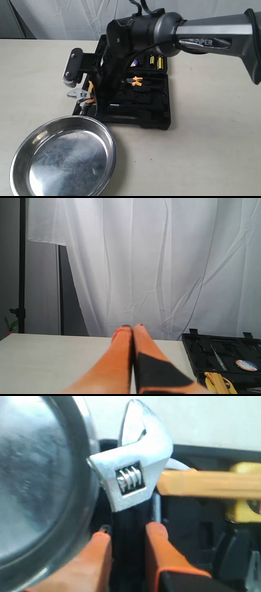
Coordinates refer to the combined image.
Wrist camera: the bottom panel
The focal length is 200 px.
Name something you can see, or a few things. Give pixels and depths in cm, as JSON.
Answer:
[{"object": "yellow hammer handle", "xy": [204, 483], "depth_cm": 17.9}, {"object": "wrench", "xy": [132, 473], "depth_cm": 9.7}]

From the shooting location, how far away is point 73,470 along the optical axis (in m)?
0.182

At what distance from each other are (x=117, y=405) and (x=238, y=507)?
156 mm

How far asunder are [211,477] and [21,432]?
17.1 cm

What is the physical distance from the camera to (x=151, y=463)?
99 millimetres

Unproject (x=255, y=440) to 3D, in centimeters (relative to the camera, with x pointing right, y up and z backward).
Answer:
(14.3, 5.1, -23.2)

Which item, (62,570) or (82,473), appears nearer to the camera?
(62,570)

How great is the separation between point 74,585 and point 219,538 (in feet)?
0.597

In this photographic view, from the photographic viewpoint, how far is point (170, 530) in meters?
0.193

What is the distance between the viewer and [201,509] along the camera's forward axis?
20.0 centimetres

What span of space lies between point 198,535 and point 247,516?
0.054 metres

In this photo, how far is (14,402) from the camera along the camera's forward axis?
0.576 ft

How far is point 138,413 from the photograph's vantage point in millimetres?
101

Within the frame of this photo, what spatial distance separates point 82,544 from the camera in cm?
18.2

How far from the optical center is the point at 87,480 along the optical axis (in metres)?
0.175

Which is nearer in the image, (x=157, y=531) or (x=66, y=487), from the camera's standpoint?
(x=157, y=531)

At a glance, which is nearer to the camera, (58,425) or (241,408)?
(58,425)

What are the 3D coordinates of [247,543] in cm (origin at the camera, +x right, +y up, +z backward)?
(11.9, -5.8, -20.6)
